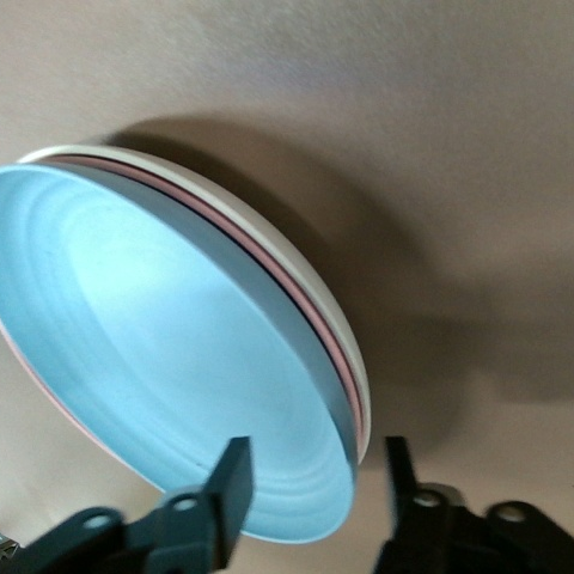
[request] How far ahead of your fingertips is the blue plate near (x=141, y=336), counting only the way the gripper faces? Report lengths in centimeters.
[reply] about 7.5 cm
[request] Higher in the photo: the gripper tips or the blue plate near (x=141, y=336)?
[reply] the blue plate near (x=141, y=336)
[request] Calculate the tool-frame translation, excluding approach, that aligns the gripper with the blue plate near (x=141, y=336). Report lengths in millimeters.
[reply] left by 94 mm and up by 27 mm
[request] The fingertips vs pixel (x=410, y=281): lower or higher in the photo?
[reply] lower
